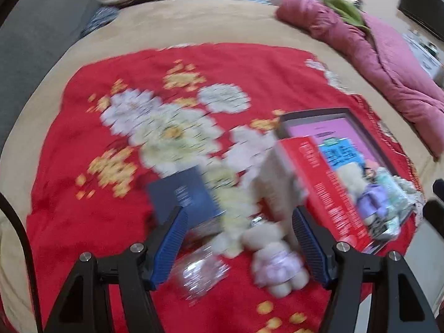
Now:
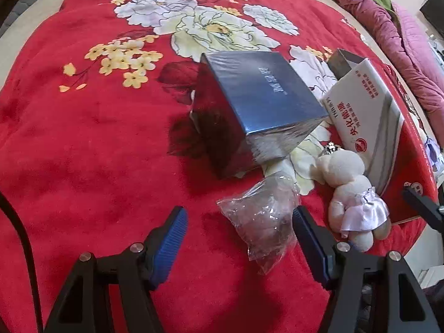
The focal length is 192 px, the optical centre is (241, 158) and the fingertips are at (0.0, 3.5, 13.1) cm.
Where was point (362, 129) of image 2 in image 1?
[280, 203]
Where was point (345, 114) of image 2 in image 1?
[269, 189]
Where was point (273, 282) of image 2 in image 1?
[216, 311]
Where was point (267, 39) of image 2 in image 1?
[214, 129]
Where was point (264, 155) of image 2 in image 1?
[202, 234]
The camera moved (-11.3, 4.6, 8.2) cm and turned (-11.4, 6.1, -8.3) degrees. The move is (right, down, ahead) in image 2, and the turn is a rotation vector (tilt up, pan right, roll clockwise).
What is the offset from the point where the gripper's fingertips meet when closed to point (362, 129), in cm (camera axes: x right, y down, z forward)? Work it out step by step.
Match in image 1: (280, 203)
Lens distortion: too large to triangulate
Depth ≈ 17.7 cm
Right of the camera ≈ 13.2 cm
Down from the camera ≈ -3.2 cm
From the fingertips = (right, down, depth) − fingertips = (13.2, -3.2, 17.7) − (0.0, 3.5, 13.1) = (13.2, -6.7, 4.6) cm
Between the fingers? no
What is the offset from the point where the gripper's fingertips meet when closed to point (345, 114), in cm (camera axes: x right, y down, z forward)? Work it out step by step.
Match in image 1: (269, 189)
Lens distortion: too large to triangulate
Depth ≈ 19.5 cm
Right of the camera ≈ 12.0 cm
Down from the camera ≈ -5.2 cm
From the fingertips = (right, down, depth) − fingertips = (12.0, -5.2, 19.5) − (0.0, 3.5, 13.1) = (12.0, -8.7, 6.4) cm
Between the fingers? no
